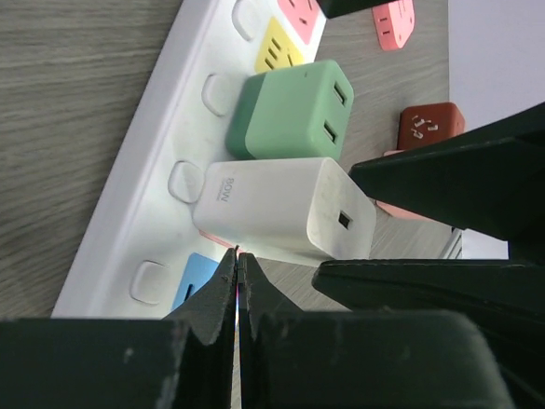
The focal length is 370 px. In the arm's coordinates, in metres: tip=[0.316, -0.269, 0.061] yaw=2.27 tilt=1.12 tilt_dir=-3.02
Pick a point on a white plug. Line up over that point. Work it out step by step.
White plug: at (291, 211)
Where the gripper would land: (239, 258)
Gap right in the picture: about -0.007 m (measured parallel to the ground, though from here the point appears right of the landing spot)
Gap up in the picture: about 0.019 m
Picture right, in the arm's axes = (cos(yaw), sin(yaw)) = (cos(2.27), sin(2.27)) = (-0.644, 0.765)
Picture up, in the arm's axes = (-sin(yaw), cos(yaw)) = (-0.765, -0.644)
Move = gap right * picture right + gap up * picture up = -0.007 * (-0.644, 0.765) + 0.019 * (-0.765, -0.644) = (-0.010, -0.018) m
Target = tip + move = (0.316, -0.269) + (-0.010, -0.018) = (0.306, -0.287) m
Distance to move = sqrt((-0.010)^2 + (-0.018)^2) = 0.021 m
Lined up already (within 0.02 m)? 0.021 >= 0.02, so no
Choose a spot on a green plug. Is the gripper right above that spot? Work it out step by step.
Green plug: at (293, 109)
Where the gripper would land: (239, 258)
Gap right in the picture: about 0.013 m
Gap up in the picture: about 0.060 m
Picture right, in the arm's axes = (cos(yaw), sin(yaw)) = (cos(2.27), sin(2.27)) = (-0.644, 0.765)
Picture up, in the arm's axes = (-sin(yaw), cos(yaw)) = (-0.765, -0.644)
Move = gap right * picture right + gap up * picture up = 0.013 * (-0.644, 0.765) + 0.060 * (-0.765, -0.644) = (-0.054, -0.029) m
Target = tip + move = (0.316, -0.269) + (-0.054, -0.029) = (0.262, -0.298) m
Distance to move = sqrt((-0.054)^2 + (-0.029)^2) = 0.061 m
Lined up (within 0.02 m)? 0.061 >= 0.02, so no
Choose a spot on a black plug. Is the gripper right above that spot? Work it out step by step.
Black plug: at (336, 2)
Where the gripper would land: (239, 258)
Gap right in the picture: about 0.084 m
Gap up in the picture: about 0.139 m
Picture right, in the arm's axes = (cos(yaw), sin(yaw)) = (cos(2.27), sin(2.27)) = (-0.644, 0.765)
Picture up, in the arm's axes = (-sin(yaw), cos(yaw)) = (-0.765, -0.644)
Move = gap right * picture right + gap up * picture up = 0.084 * (-0.644, 0.765) + 0.139 * (-0.765, -0.644) = (-0.160, -0.025) m
Target = tip + move = (0.316, -0.269) + (-0.160, -0.025) = (0.156, -0.294) m
Distance to move = sqrt((-0.160)^2 + (-0.025)^2) = 0.162 m
Lined up (within 0.02 m)? 0.162 >= 0.02, so no
